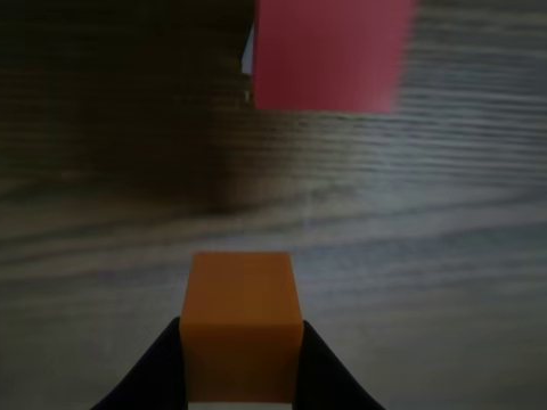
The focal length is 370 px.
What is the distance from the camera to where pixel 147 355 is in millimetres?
73

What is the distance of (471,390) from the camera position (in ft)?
0.638

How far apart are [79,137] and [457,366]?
19.6 centimetres

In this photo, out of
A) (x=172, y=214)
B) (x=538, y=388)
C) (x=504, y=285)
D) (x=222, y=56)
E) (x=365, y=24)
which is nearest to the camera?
(x=365, y=24)

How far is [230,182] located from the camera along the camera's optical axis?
0.135 metres

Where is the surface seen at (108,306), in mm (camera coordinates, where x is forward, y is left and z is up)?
(154, 72, -45)

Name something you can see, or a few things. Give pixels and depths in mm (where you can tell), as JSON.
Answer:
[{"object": "red cube", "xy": [328, 51]}, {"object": "orange cube", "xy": [243, 319], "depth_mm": 78}]

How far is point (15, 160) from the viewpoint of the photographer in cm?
12.3

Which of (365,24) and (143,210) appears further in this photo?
(143,210)

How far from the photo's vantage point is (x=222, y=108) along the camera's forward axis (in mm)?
124

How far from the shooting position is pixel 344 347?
176 mm

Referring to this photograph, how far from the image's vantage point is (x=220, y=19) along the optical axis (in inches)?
4.42

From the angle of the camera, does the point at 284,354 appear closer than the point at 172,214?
Yes

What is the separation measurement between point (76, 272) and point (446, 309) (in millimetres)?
160

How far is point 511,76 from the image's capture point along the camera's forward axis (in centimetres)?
12.9

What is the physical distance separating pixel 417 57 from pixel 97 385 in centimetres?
19.8

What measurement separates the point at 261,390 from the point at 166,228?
77 mm

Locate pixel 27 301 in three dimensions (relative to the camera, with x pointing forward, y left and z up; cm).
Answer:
(14.9, 10.7, -4.2)
